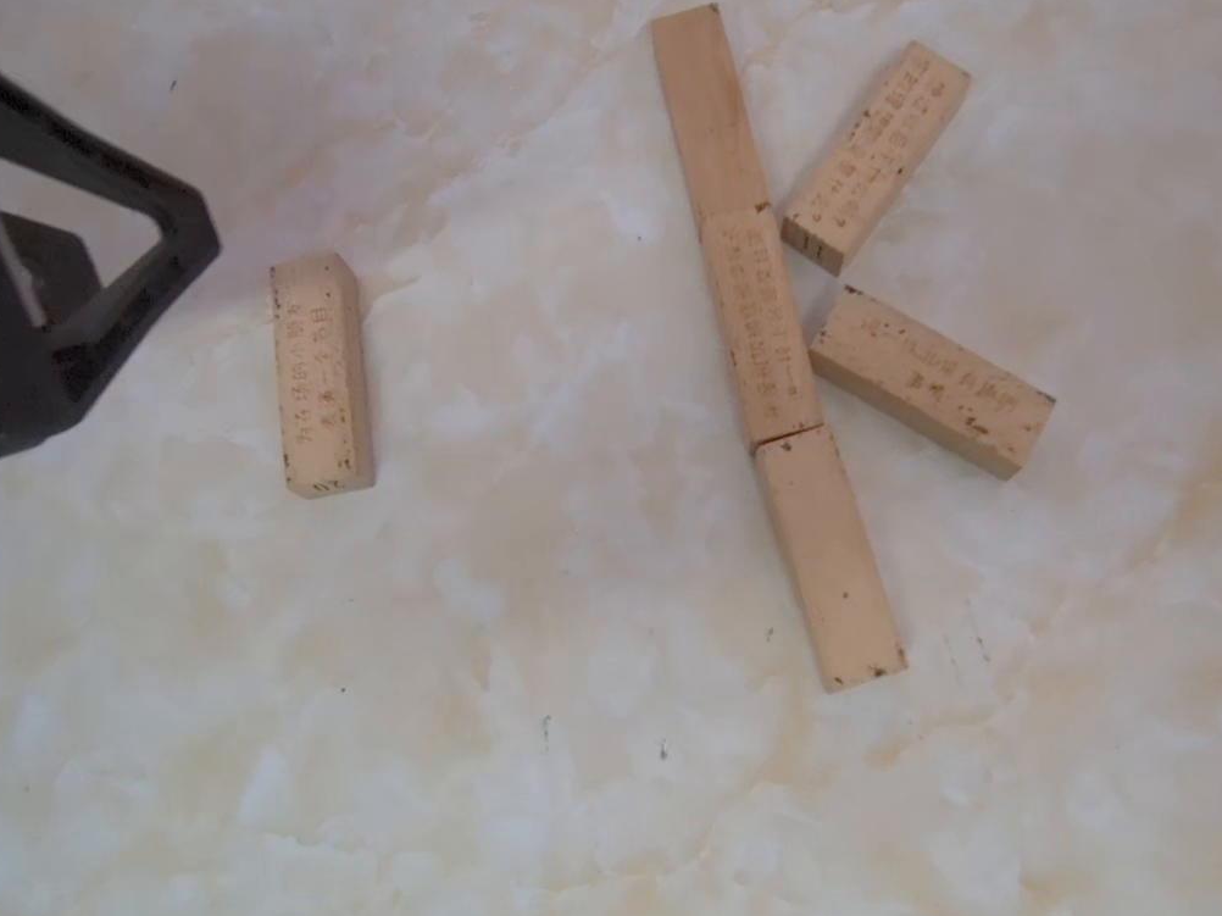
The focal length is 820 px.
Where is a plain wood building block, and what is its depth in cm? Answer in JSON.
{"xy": [320, 332], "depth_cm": 27.8}
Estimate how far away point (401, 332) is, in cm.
29.2
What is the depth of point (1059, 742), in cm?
25.4
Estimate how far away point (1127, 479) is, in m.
0.266
